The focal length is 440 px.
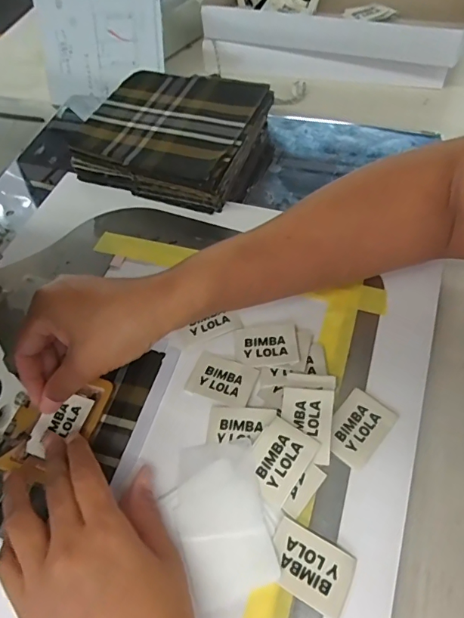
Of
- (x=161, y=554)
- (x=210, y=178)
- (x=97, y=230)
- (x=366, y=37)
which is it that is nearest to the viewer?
(x=161, y=554)

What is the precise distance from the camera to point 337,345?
13.18 inches

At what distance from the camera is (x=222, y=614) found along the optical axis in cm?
25.0

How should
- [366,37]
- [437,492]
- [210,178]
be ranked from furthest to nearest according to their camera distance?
[366,37], [210,178], [437,492]

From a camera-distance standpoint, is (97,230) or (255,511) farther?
(97,230)

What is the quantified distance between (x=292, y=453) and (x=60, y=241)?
0.30 meters

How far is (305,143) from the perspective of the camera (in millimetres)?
469

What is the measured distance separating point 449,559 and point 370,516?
5.4 centimetres

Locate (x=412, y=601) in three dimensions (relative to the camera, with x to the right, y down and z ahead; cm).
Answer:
(10.8, 17.5, 26.2)

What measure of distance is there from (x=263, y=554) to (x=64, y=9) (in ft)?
2.09

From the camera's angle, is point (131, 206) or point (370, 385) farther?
point (131, 206)

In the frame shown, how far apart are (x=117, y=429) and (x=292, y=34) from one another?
0.49m

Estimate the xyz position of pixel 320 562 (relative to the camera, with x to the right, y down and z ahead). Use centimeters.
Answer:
(5.2, 14.9, 25.8)

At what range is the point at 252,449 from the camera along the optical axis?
293mm

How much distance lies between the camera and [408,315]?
13.77 inches

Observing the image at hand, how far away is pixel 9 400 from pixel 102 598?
11.2cm

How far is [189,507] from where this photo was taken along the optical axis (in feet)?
0.93

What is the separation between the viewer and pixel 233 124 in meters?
0.43

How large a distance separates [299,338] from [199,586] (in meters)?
0.18

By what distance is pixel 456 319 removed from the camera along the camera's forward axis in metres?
0.35

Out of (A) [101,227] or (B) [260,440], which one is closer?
(B) [260,440]

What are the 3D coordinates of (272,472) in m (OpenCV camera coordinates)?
(0.026, 0.105, 0.283)

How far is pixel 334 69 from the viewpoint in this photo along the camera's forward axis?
1.798 feet
